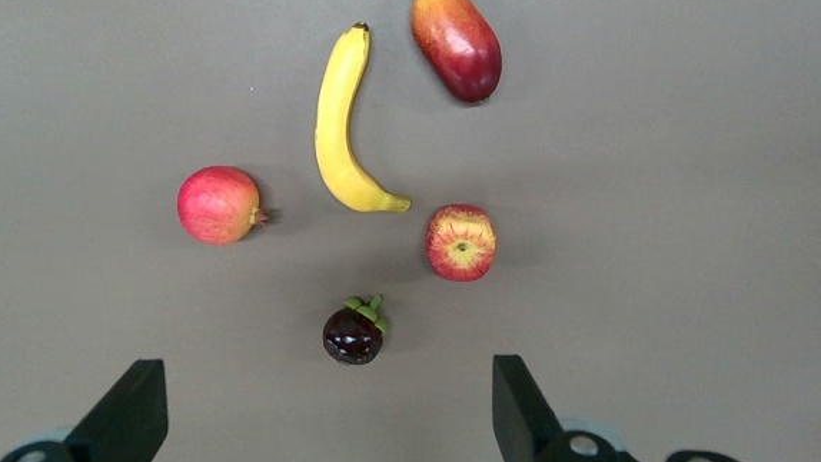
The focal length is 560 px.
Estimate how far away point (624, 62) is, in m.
0.538
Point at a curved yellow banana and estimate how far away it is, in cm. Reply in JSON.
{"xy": [342, 118], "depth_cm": 53.2}
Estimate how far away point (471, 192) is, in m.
0.568
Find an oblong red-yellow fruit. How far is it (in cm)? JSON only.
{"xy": [456, 39], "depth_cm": 49.0}
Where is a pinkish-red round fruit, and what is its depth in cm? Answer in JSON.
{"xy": [218, 205], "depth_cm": 51.7}
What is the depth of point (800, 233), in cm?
55.5
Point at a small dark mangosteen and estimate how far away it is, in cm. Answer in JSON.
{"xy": [352, 333], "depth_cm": 55.0}
